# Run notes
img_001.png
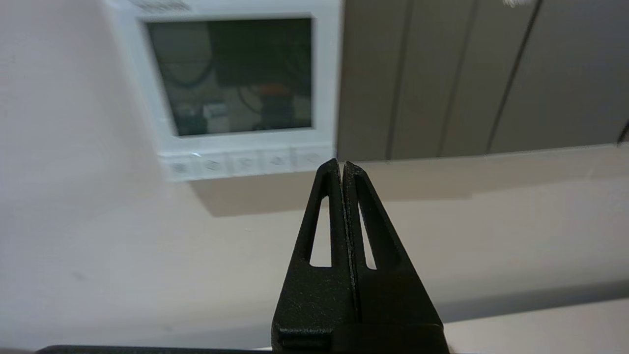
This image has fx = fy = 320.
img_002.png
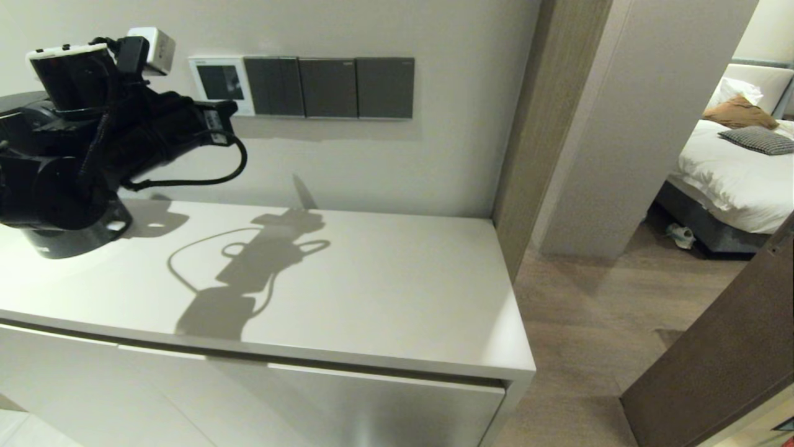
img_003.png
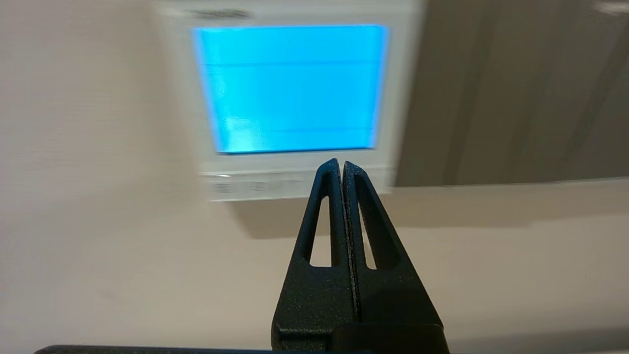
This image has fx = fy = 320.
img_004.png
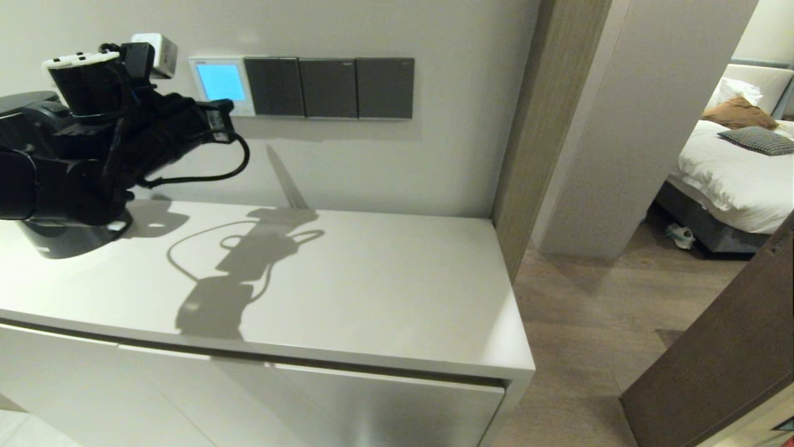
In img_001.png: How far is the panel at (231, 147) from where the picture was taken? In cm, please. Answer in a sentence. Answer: The camera sees the panel at (231, 147) at a depth of 15.8 cm.
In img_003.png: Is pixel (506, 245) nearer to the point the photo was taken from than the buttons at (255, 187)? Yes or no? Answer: no
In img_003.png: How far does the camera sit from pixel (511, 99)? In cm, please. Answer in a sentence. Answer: Judging by eye, pixel (511, 99) is 13.5 cm from the camera.
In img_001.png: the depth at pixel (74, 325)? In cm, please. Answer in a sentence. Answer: Looking through the camera, pixel (74, 325) is about 25.8 cm away.
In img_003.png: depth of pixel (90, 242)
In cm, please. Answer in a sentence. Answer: The distance from the camera to pixel (90, 242) is 18.7 cm.
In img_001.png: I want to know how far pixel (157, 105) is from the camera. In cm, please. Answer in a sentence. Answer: Judging by eye, pixel (157, 105) is 13.9 cm from the camera.
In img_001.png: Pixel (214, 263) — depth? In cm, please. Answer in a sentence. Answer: The estimated depth of pixel (214, 263) from the camera is 23.5 cm.
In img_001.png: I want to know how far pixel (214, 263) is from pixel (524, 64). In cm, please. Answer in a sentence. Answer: Pixel (214, 263) and pixel (524, 64) sit about 22.7 cm from each other.
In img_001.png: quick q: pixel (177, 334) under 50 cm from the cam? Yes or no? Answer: yes
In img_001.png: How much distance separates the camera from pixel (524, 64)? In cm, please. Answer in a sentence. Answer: The camera is separated from pixel (524, 64) by 15.3 cm.
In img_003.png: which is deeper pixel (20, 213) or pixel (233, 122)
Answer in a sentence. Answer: Out of pixel (20, 213) and pixel (233, 122), the one further from the camera is pixel (20, 213).
